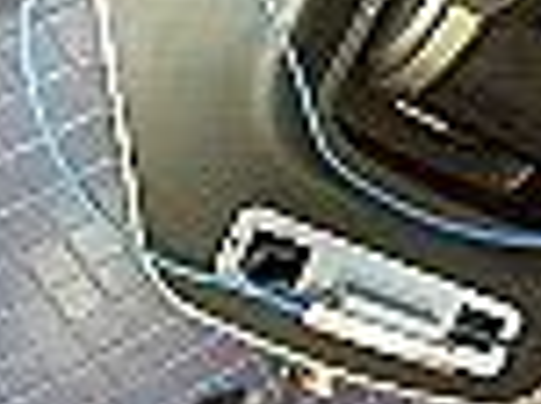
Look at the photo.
Question: Please determine how far apart the spot at (371, 54) and the spot at (140, 357) are. Answer in m. Round it.
Answer: Approximately 0.59 m

Question: Please determine how far apart the spot at (342, 32) and the spot at (10, 371) are. Answer in m. Round it.
Answer: Approximately 0.64 m

Question: Please determine how far apart the spot at (241, 349) and the spot at (32, 284) are. Answer in m. Round it.
Answer: Approximately 0.26 m

Question: depth from camera for the spot at (140, 357)
Answer in m. Round it.
Answer: Approximately 0.83 m

Question: The spot at (32, 284) vs the spot at (371, 54): is the first one nearer the camera? (yes/no)
Answer: No

Question: Is the spot at (241, 349) nearer to the point the photo was taken from than the spot at (465, 313)? (yes/no)
Answer: No

Question: When you look at this picture and think about how far things are from the camera, which would you say is nearer, the spot at (10, 371) or the spot at (342, 32)?
Answer: The spot at (342, 32)

